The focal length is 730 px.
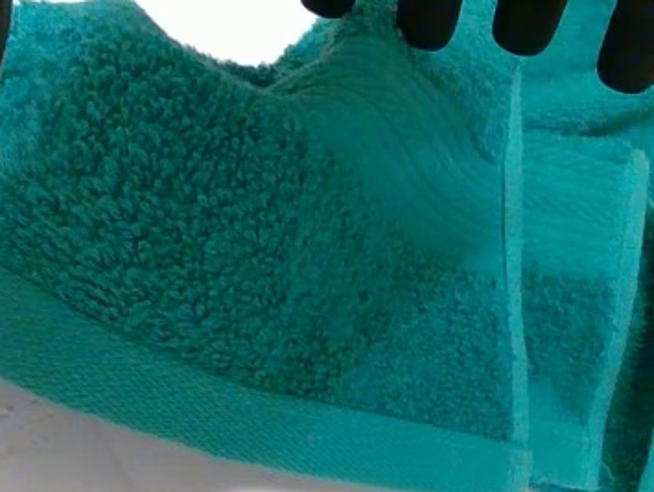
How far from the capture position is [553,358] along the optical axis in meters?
0.221

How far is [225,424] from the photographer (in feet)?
0.523

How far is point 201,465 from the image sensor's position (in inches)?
6.25

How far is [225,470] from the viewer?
0.161 metres

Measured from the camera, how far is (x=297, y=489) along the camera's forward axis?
0.556 feet

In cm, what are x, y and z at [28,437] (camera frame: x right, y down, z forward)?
(-5.9, 3.8, 14.0)

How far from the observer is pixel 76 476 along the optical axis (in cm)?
14.1

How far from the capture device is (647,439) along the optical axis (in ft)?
0.715

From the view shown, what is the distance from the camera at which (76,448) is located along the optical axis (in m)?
0.144

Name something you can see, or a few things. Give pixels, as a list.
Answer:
- green towel (279, 277)

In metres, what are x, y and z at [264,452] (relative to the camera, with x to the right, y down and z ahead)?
(-0.014, 0.047, 0.164)
